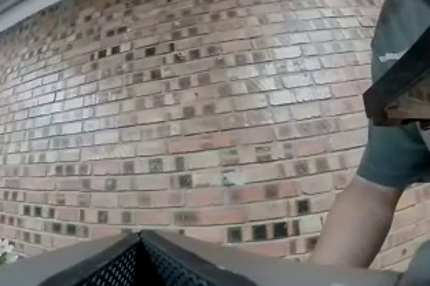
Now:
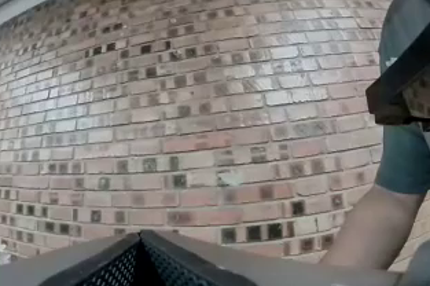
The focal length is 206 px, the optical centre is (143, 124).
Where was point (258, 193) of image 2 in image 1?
[264, 192]
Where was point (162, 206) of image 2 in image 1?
[168, 206]
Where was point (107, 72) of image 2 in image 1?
[113, 74]
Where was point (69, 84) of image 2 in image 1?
[75, 87]
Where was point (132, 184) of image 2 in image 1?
[138, 185]
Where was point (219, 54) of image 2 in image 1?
[222, 55]
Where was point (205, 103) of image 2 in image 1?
[209, 104]
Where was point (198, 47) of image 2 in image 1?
[202, 49]
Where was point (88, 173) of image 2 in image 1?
[95, 175]
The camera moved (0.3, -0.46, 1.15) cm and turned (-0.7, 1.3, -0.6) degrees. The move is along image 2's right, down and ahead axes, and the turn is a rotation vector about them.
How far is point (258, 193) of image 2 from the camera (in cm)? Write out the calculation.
Match in image 1: (264, 192)
Lens distortion: too large to triangulate
Estimated depth ~ 58.0 cm
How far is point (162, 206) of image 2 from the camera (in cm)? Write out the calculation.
Match in image 1: (168, 206)
Lens distortion: small
Corrected for the turn = (168, 206) rotated by (0.7, -1.3, 0.6) degrees = (162, 203)
Shift in y = 203 - 206 = -3 px, too small to triangulate
Estimated depth ~ 65.8 cm
